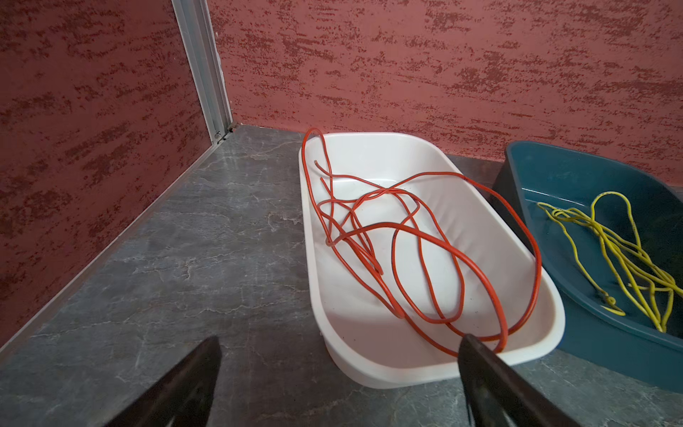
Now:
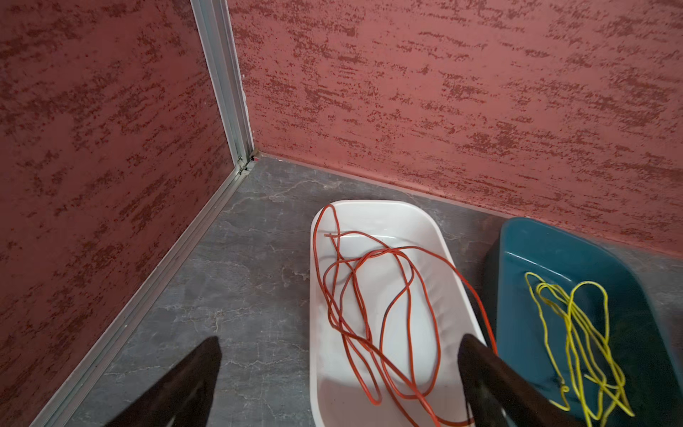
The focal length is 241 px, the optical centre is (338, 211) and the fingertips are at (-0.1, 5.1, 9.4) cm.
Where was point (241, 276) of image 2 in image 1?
[219, 225]
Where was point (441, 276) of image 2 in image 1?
[452, 195]
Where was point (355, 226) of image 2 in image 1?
[348, 167]
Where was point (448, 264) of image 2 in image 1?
[458, 176]
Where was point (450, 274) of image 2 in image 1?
[462, 185]
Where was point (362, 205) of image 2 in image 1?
[355, 137]
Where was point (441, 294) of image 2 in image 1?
[454, 215]
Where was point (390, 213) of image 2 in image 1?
[386, 147]
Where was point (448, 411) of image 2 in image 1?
[483, 331]
